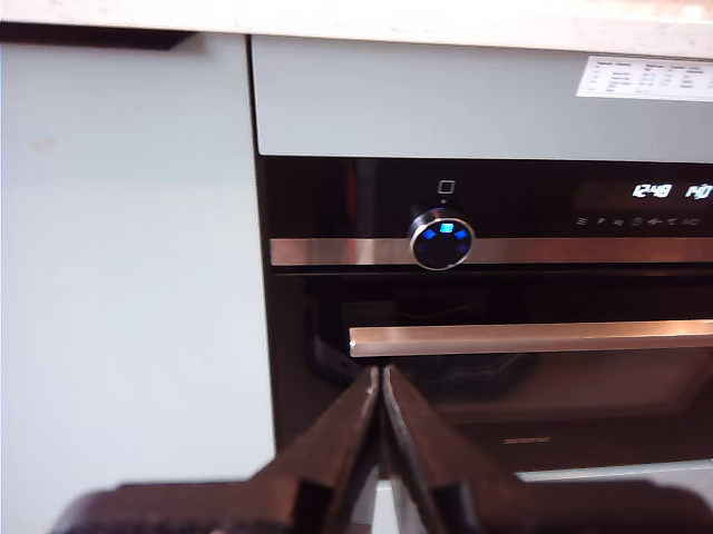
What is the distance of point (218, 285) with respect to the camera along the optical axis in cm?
35.6

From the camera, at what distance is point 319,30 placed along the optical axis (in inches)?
9.87

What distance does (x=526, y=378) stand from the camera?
1.550 feet

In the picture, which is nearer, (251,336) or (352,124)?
(352,124)

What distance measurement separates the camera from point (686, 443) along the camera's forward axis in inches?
23.36

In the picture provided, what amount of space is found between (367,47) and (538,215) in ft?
0.565

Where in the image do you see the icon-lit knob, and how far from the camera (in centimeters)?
(442, 243), 35.5 centimeters

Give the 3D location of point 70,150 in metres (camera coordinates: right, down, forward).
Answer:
(-0.168, -0.072, 0.286)

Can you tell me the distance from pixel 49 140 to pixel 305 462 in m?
0.280

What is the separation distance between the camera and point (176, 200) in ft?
1.026

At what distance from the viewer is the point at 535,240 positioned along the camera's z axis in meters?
0.377

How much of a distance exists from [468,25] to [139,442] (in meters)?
0.420

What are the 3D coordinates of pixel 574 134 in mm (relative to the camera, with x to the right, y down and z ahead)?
(130, -91, 319)

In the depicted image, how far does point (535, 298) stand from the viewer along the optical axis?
0.417 metres

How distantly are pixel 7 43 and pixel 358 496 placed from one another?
0.285 metres

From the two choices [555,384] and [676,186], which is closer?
[676,186]

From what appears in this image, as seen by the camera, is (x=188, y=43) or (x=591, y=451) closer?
(x=188, y=43)

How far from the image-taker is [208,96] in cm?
27.7
